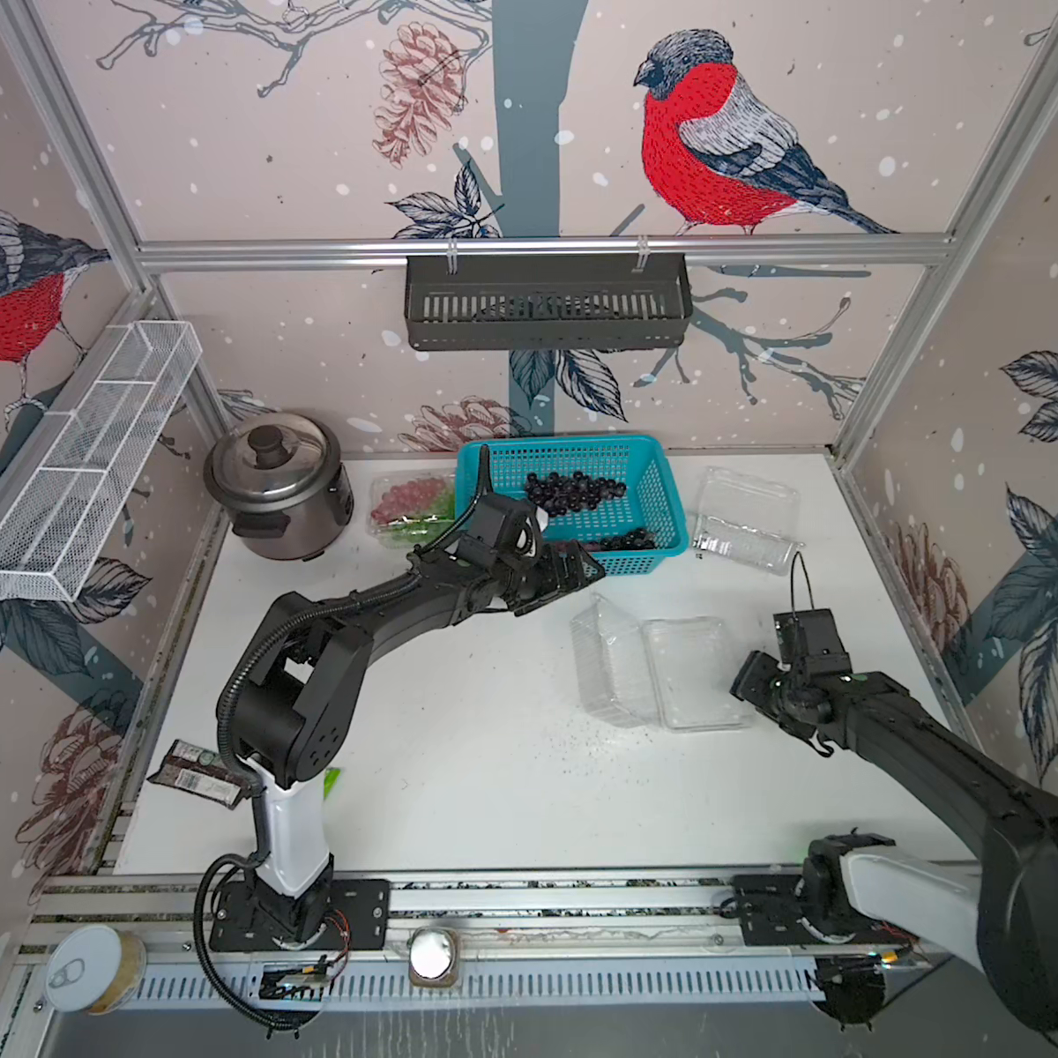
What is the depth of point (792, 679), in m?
0.748
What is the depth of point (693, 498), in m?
1.154
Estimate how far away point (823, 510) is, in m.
1.140
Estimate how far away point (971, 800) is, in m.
0.481
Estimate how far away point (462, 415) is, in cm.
122.4
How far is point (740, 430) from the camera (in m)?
1.242
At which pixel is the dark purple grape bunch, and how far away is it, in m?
(556, 495), 1.129 m
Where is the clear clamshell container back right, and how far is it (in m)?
(748, 521), 1.134 m
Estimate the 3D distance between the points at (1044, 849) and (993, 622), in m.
0.570
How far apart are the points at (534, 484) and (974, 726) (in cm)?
76.0
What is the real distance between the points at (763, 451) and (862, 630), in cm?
41.3
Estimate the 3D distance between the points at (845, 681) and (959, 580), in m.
0.448
